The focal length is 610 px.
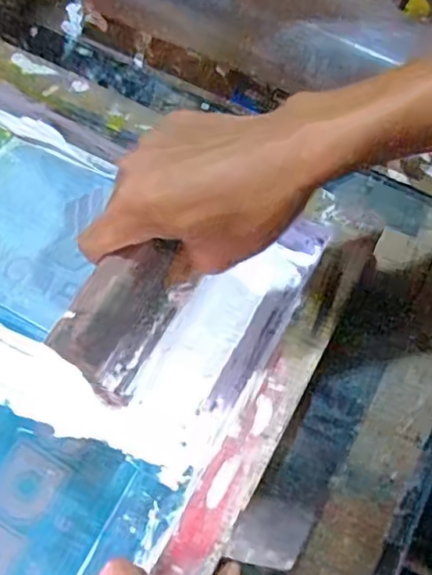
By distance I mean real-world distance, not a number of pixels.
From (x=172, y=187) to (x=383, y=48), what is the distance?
244 millimetres

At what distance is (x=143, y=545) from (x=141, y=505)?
2.3 cm

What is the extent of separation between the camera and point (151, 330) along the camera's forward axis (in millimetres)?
357

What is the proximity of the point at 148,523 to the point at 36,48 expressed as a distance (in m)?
0.39

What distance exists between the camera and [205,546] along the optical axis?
35.8 cm

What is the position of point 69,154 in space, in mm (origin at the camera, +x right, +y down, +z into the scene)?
(-116, -106, 476)

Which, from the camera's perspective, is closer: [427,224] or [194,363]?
[194,363]

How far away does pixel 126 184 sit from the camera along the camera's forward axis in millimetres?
295

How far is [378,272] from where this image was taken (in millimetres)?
459

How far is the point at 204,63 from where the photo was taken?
49.3cm

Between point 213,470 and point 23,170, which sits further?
point 23,170

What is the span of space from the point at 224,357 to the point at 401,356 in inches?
5.02

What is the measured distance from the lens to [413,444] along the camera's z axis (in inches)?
16.51

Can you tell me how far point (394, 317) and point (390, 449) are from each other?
0.09 metres

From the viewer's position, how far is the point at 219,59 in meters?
0.49

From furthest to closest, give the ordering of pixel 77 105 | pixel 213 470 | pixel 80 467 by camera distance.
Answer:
pixel 77 105
pixel 80 467
pixel 213 470

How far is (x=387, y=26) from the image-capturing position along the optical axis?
1.429 ft

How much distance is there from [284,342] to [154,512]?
13.6 cm

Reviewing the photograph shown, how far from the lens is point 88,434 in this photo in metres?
0.41

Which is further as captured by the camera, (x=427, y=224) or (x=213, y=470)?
(x=427, y=224)

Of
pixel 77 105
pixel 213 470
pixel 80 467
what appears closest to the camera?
pixel 213 470

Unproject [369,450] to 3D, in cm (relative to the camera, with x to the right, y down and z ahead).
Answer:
(10.5, 11.0, 42.3)

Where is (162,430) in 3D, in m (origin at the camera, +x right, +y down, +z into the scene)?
(-0.035, 0.094, 0.415)
